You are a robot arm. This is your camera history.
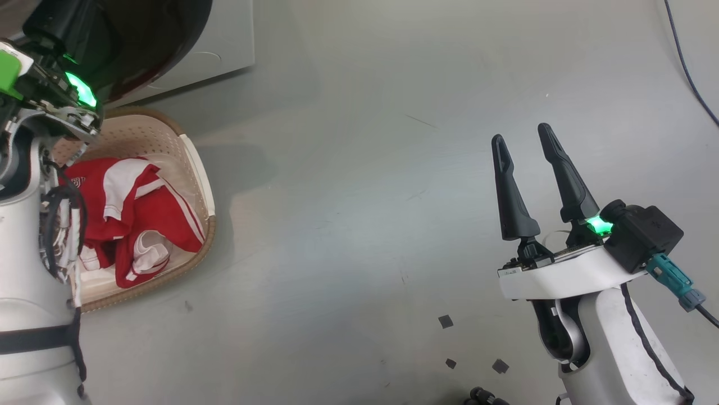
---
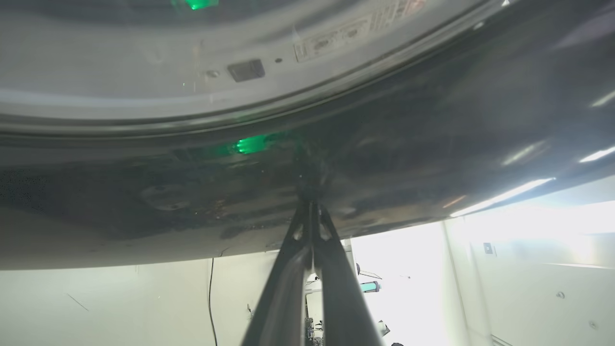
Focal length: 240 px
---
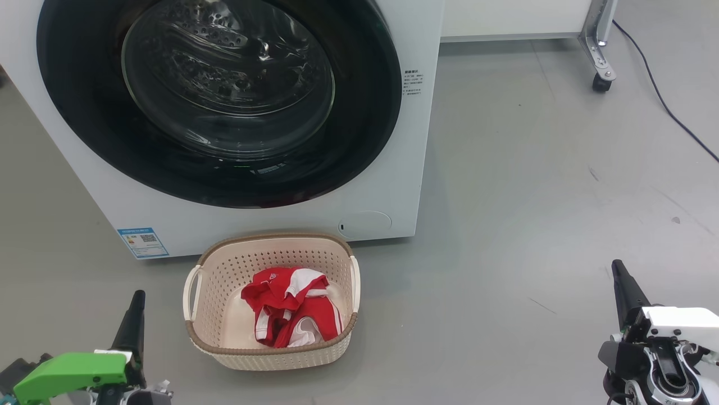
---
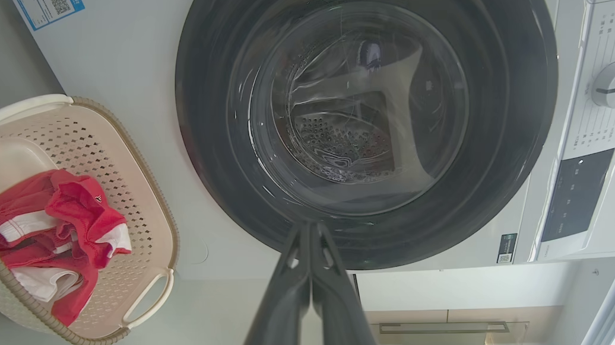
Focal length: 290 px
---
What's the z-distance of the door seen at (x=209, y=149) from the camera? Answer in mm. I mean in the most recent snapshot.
396 mm
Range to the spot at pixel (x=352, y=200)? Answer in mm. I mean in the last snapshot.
464 mm
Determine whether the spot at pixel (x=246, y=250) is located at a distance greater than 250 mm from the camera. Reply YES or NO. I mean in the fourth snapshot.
YES
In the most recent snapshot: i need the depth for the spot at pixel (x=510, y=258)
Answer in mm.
450 mm
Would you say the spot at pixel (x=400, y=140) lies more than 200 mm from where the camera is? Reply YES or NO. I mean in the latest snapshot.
YES
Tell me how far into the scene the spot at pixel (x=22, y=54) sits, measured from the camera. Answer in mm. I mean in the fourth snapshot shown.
398 mm
